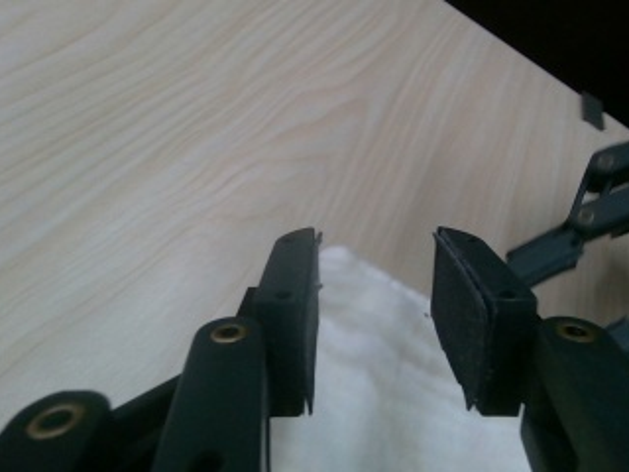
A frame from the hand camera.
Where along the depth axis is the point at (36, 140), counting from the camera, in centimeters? 16.1
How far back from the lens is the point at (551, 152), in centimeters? 28.9
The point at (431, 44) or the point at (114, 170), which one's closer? point at (114, 170)
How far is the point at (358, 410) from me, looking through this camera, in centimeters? 14.8
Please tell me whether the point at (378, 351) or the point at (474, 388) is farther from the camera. point at (378, 351)
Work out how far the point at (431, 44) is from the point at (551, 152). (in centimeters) 11.7
